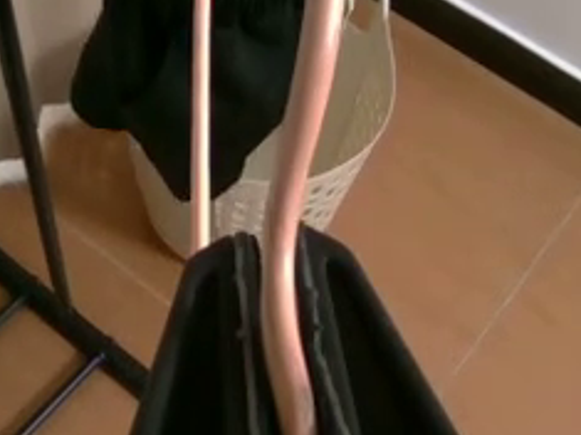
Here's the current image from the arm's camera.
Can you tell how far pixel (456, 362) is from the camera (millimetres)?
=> Depth: 1307 mm.
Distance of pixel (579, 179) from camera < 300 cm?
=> yes
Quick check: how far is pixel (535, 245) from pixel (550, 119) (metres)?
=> Best guess: 0.303 m.
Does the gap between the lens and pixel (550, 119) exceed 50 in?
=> yes
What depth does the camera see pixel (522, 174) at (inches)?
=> Pixel (522, 174) sits about 61.0 in away.
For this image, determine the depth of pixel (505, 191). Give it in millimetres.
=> Somewhere near 1522 mm.
